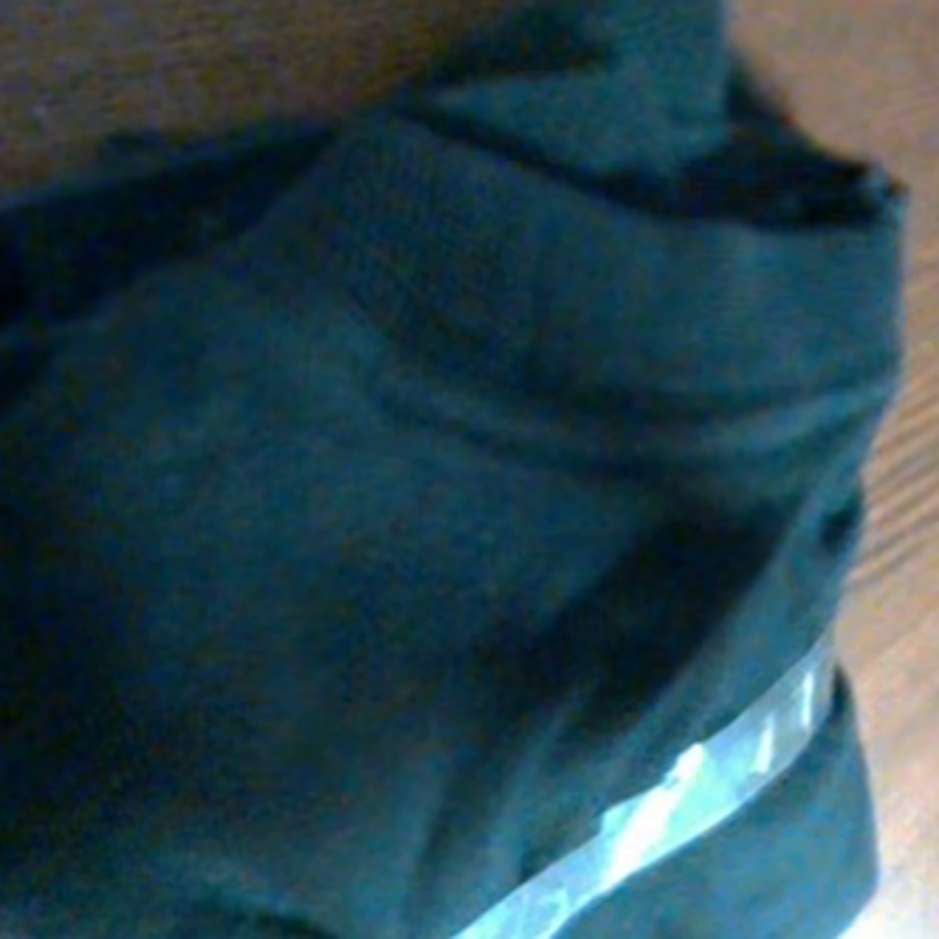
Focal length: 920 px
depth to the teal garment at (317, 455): 9.0 centimetres
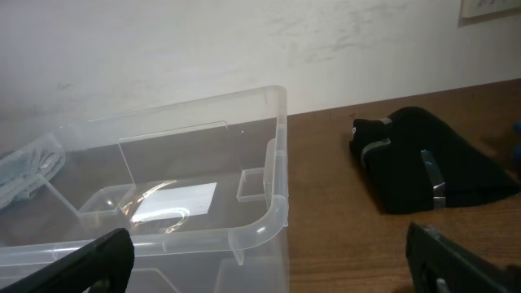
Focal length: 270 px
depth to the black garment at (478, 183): 28.6 centimetres
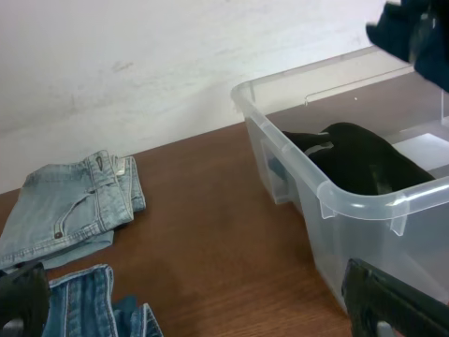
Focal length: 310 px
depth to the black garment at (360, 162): 30.6 centimetres
